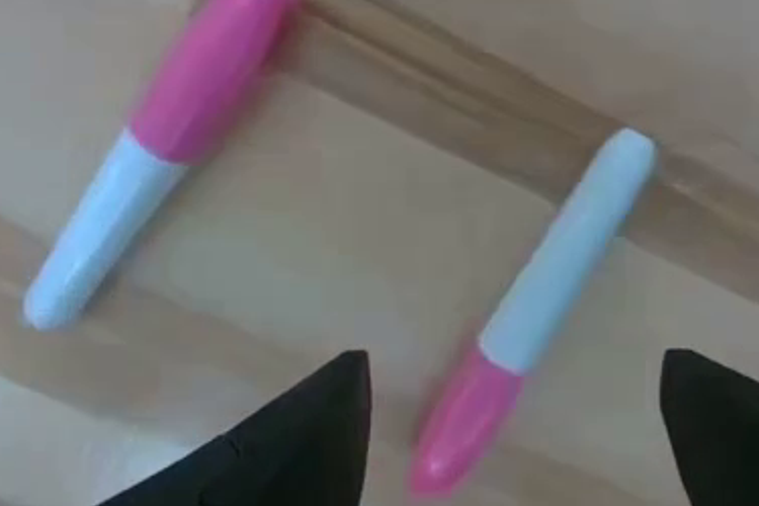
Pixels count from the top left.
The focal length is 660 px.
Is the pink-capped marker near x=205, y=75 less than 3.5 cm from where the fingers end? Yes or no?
No

